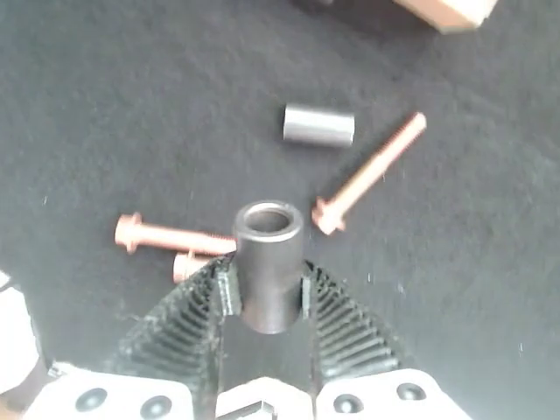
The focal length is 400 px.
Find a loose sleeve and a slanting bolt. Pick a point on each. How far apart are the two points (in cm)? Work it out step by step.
Loose sleeve: at (319, 125), depth: about 20.0 cm
Slanting bolt: at (372, 171), depth: about 20.8 cm
Gap across the image: about 3.6 cm
Depth gap = 20.8 - 20.0 = 0.8 cm
Distance = sqrt(gap across the image^2 + depth gap^2) = sqrt(3.6^2 + 0.8^2) = 3.7 cm
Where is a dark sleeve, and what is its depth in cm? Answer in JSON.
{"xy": [269, 254], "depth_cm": 10.5}
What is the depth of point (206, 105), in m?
0.210
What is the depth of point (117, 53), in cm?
20.2
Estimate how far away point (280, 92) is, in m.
0.207
